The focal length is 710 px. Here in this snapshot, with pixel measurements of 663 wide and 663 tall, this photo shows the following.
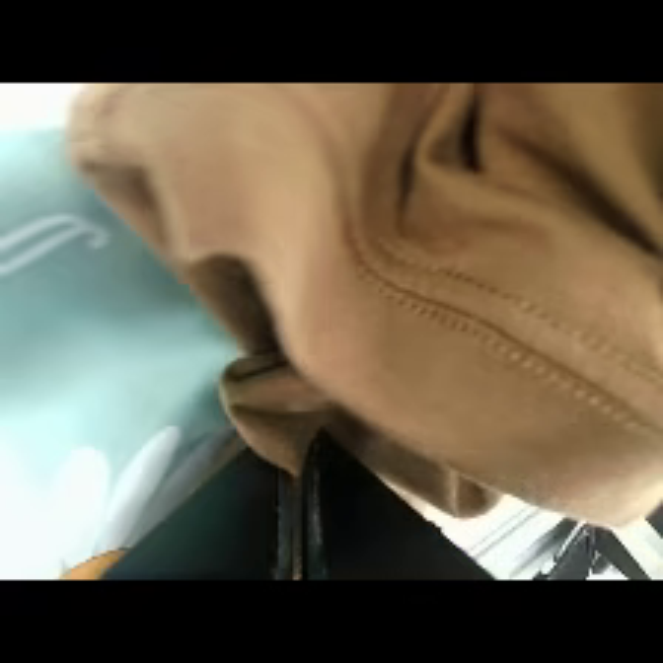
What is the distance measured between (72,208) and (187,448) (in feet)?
0.28

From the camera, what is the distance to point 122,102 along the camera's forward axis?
0.12 m

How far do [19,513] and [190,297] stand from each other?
0.06m

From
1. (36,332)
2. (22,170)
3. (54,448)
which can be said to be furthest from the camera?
(54,448)

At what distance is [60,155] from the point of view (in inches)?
4.53

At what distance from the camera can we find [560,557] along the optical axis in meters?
0.69

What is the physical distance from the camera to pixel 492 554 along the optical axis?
520 mm

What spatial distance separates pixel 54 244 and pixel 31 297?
0.01 meters

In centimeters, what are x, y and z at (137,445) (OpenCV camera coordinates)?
(-4.2, 2.5, 17.4)

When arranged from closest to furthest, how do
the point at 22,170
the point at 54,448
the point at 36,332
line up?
the point at 22,170
the point at 36,332
the point at 54,448

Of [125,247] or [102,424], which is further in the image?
[102,424]

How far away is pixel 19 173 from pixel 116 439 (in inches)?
2.94

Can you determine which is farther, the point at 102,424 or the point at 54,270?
the point at 102,424

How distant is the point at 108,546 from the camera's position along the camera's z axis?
0.19 metres

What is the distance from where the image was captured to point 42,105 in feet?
0.35

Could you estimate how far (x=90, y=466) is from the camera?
0.547ft

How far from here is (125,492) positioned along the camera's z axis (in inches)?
7.17

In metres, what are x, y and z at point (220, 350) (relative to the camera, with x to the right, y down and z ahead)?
(-0.021, 0.002, 0.172)

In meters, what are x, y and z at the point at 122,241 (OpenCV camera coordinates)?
(-0.035, -0.019, 0.134)

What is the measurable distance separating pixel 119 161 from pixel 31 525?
3.59 inches

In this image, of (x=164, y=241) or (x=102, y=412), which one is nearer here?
(x=164, y=241)

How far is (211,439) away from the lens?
0.634 feet
